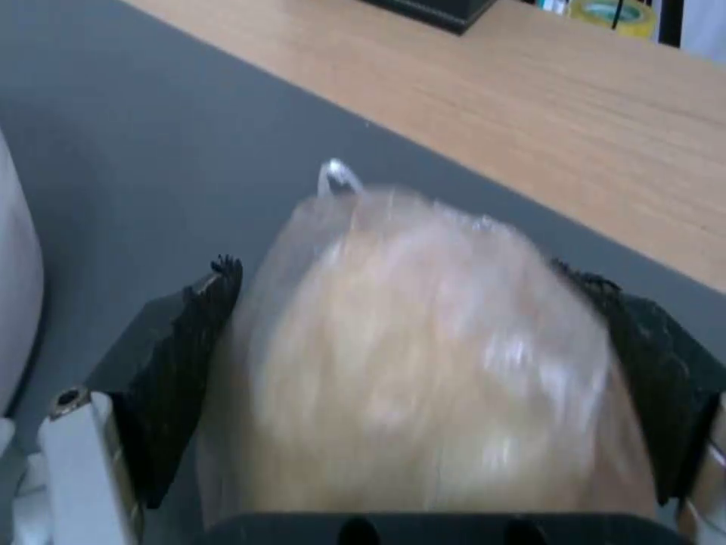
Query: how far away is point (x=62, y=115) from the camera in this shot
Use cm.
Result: 19.8
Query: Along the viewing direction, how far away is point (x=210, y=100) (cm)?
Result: 21.1
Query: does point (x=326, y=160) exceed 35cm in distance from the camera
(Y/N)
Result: N.
